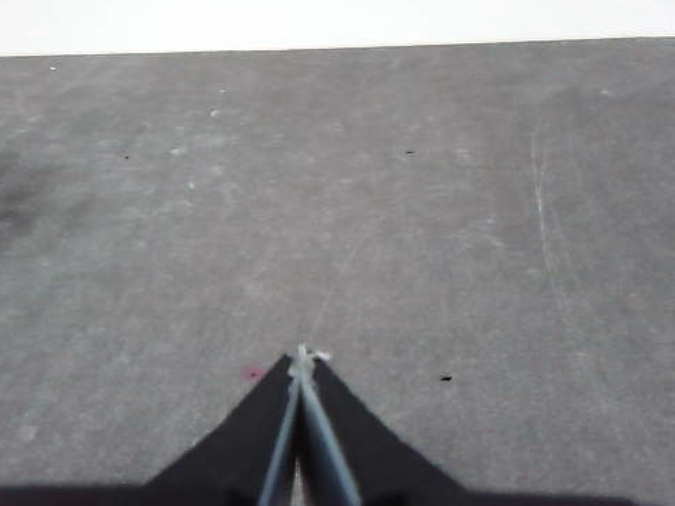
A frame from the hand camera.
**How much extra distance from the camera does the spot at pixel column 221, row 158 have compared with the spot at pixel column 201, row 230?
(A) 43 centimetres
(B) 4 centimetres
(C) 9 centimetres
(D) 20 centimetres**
C

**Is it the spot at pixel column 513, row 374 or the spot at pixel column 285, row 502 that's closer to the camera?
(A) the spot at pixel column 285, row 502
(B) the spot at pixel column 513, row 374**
A

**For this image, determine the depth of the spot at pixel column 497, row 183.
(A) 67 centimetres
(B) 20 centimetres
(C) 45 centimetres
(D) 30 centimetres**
C

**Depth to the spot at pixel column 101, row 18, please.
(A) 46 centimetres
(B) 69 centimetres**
B

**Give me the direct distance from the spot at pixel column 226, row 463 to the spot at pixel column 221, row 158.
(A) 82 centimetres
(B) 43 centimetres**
B

